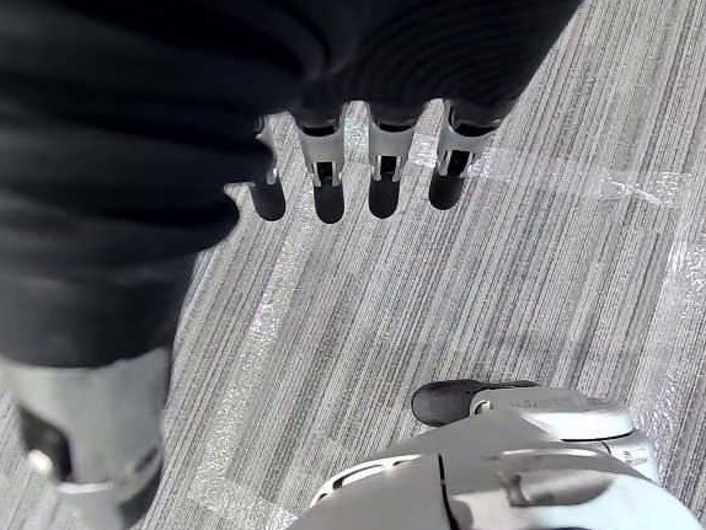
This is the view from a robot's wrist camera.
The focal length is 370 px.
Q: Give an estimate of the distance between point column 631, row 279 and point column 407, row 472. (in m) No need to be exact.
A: 0.54
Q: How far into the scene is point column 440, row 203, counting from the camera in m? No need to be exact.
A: 0.19
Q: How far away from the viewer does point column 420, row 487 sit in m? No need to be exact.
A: 0.13
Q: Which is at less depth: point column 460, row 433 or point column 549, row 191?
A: point column 460, row 433
